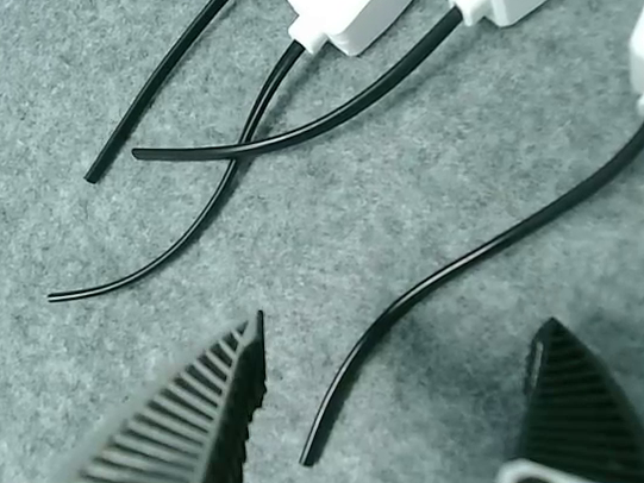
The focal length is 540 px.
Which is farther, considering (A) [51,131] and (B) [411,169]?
(A) [51,131]

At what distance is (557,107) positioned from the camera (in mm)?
142

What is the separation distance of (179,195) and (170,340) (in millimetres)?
48

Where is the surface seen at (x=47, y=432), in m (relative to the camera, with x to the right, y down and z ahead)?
(-0.092, 0.064, 0.181)

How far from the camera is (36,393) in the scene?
0.19 meters

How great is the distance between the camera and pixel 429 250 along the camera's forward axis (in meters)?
0.15

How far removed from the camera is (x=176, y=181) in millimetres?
183

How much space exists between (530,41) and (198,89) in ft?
0.35

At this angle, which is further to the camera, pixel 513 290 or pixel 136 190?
pixel 136 190

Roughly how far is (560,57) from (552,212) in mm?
43

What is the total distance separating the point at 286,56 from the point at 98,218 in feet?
0.29

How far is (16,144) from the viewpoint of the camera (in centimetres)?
21.5

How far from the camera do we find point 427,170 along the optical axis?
152 mm

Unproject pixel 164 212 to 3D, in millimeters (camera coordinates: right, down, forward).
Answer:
(-53, -10, 182)

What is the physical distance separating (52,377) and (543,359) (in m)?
0.16

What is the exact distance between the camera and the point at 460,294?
14.3 centimetres

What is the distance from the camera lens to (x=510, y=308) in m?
0.14

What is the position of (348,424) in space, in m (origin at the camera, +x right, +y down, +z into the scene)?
(0.007, 0.049, 0.148)

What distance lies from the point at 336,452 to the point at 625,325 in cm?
7.9

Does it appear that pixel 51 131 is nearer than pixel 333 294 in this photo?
No

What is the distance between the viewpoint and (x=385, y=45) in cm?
16.4
